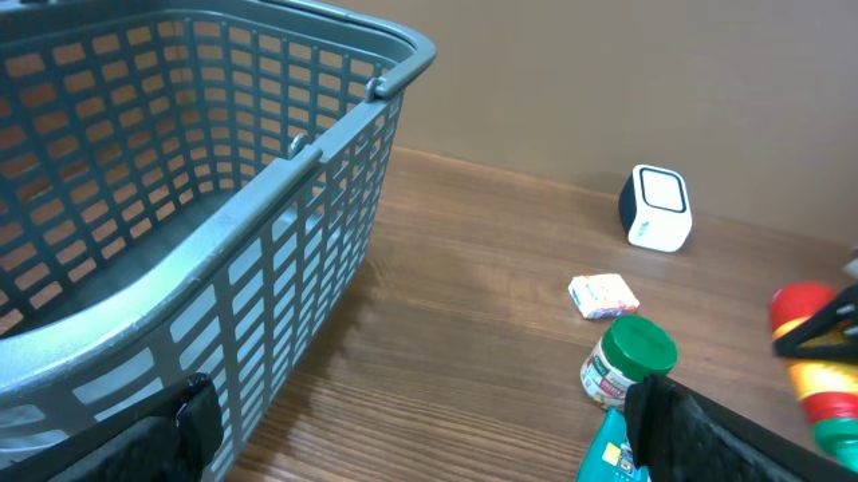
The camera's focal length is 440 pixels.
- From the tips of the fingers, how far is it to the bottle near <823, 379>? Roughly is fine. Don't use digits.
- forty-one centimetres
